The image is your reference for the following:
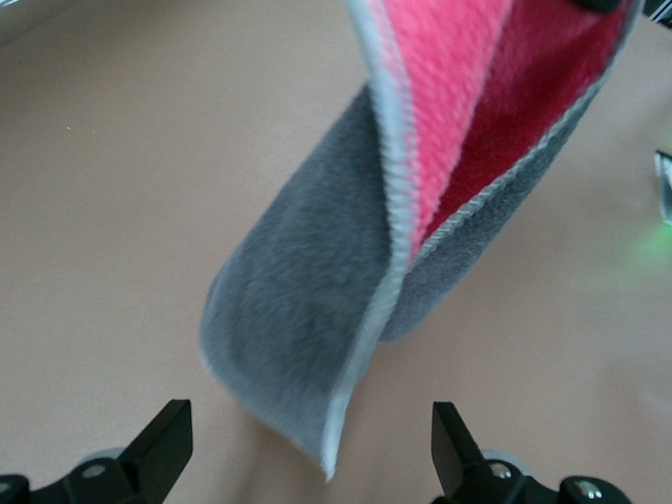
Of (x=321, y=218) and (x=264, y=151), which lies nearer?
(x=321, y=218)

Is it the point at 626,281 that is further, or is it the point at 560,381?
the point at 626,281

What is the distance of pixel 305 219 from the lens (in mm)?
174

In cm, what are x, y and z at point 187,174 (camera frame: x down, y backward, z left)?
(-8.6, -42.9, 16.0)

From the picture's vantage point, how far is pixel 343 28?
2.079ft

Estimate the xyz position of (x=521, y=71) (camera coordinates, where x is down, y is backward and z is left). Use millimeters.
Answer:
(-88, -193, -87)

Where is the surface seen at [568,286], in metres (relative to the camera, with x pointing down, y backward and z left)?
(0.038, -0.520, -0.295)

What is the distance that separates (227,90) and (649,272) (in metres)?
0.63

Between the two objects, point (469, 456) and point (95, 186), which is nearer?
point (469, 456)

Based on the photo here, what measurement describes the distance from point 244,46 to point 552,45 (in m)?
0.47

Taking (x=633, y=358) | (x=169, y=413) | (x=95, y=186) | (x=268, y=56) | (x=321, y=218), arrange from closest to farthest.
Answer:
(x=169, y=413) → (x=321, y=218) → (x=95, y=186) → (x=633, y=358) → (x=268, y=56)

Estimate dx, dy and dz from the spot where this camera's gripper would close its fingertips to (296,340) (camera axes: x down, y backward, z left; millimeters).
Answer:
(-24, -22, 9)

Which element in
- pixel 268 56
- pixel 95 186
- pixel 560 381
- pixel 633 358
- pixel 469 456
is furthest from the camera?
pixel 268 56

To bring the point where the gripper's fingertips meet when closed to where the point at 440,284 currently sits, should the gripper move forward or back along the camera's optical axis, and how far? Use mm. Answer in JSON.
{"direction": "forward", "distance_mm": 82}

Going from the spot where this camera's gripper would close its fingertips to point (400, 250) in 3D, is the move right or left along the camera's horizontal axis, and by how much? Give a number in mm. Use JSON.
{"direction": "right", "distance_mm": 33}

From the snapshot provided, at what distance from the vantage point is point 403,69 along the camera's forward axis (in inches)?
4.96

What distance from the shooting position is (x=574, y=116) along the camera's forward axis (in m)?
0.19

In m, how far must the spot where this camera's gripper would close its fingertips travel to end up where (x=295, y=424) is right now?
0.04

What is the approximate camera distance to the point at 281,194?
0.19 meters

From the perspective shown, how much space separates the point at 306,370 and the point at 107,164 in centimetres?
34.2

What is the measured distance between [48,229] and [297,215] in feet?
1.00

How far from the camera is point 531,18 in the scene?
0.588ft

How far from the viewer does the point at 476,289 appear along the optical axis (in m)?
0.47

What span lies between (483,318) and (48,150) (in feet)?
1.58

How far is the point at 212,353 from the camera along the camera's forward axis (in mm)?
217

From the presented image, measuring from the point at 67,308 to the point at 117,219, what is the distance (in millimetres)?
92

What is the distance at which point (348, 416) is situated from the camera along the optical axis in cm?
36.2
